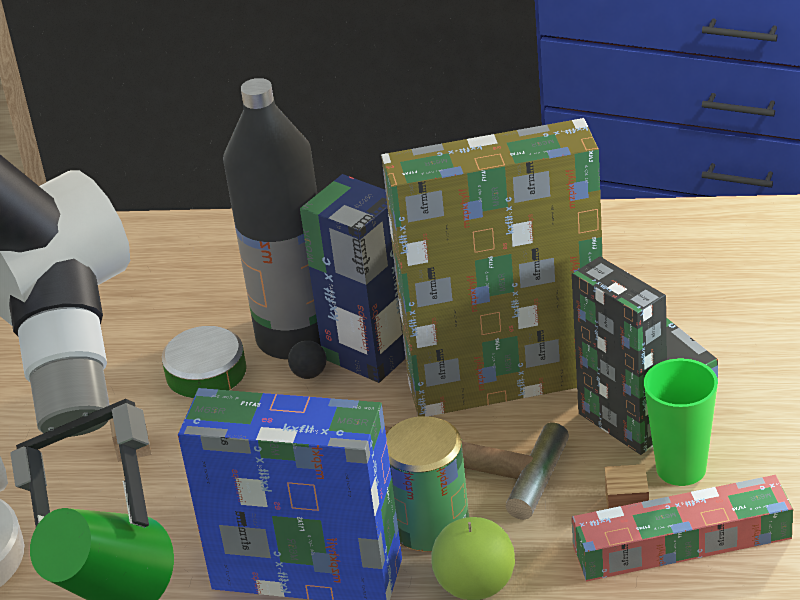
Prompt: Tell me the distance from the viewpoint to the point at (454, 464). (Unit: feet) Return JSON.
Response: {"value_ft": 5.9}

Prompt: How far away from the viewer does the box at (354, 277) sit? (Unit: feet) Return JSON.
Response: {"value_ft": 6.4}

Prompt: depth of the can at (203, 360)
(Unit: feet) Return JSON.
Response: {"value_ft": 6.7}

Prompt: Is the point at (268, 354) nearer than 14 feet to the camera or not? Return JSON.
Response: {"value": true}

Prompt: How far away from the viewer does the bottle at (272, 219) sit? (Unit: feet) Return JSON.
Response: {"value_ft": 6.5}

